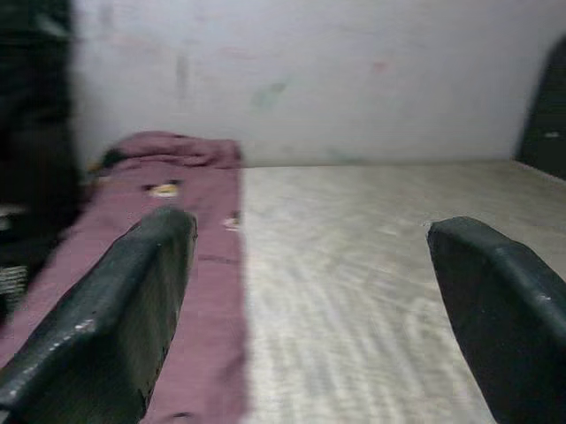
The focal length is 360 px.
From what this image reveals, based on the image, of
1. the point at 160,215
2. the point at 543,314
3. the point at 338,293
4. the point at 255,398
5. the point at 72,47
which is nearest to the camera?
the point at 543,314

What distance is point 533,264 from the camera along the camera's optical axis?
0.229 ft

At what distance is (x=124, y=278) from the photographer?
0.209ft

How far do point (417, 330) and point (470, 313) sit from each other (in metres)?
0.616

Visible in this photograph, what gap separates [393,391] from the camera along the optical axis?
1.722 ft

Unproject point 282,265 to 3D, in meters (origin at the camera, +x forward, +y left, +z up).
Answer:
(0.786, 0.002, -0.123)

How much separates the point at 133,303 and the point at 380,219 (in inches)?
38.07

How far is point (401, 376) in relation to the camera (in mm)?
548

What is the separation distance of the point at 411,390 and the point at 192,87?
1.065 meters

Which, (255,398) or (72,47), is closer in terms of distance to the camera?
(255,398)

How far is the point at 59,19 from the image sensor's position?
3.319 feet

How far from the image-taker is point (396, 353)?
0.586m

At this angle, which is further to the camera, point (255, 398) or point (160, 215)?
point (255, 398)

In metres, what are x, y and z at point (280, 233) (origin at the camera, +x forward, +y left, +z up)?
(0.901, 0.007, -0.061)

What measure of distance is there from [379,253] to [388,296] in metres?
0.150

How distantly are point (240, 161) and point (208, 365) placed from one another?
834 mm

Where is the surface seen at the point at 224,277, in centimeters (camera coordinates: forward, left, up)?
(72.4, 12.0, -13.9)

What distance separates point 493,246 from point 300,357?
0.545m

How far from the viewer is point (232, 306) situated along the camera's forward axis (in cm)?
65.2

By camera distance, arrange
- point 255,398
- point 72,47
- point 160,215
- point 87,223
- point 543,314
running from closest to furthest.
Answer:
point 543,314 < point 160,215 < point 255,398 < point 87,223 < point 72,47

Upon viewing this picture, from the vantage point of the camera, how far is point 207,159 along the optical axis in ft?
3.907

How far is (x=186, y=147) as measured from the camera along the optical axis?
119.3 centimetres
